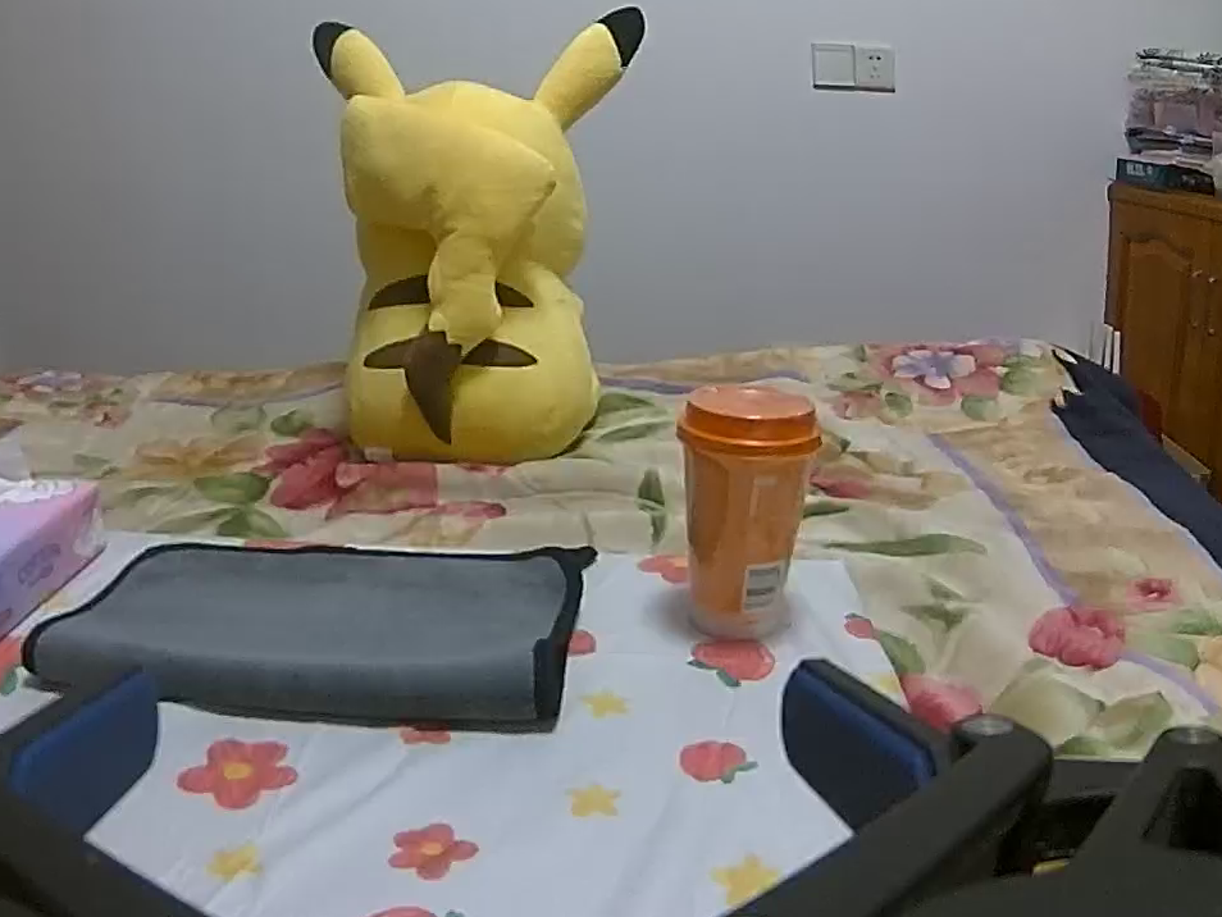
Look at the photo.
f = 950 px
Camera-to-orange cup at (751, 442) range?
483 mm
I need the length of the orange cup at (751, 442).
143 mm
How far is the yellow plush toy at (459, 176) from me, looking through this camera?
781 mm
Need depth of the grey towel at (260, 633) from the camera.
513 mm
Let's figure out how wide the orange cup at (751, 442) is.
65 mm
